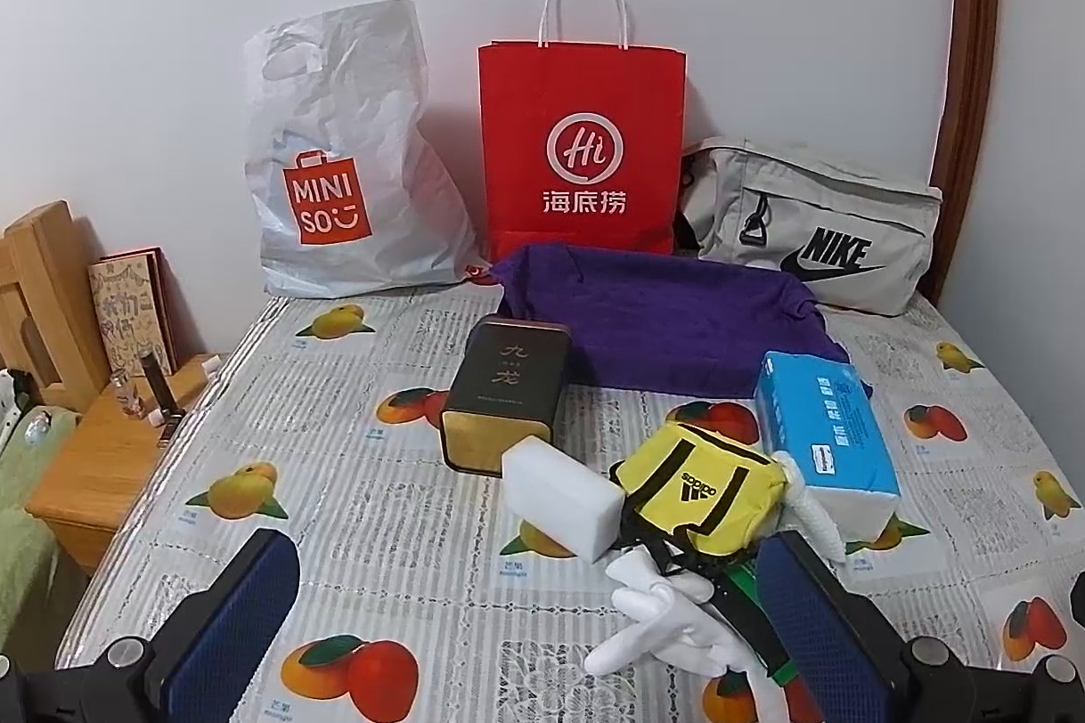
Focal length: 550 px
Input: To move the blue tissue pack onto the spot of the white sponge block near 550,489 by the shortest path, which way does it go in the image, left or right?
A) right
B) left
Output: B
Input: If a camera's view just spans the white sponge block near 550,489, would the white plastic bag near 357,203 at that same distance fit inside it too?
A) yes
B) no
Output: B
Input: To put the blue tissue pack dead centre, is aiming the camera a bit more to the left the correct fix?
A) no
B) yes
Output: A
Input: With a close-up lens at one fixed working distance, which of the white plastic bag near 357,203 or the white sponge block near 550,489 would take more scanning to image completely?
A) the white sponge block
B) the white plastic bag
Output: B
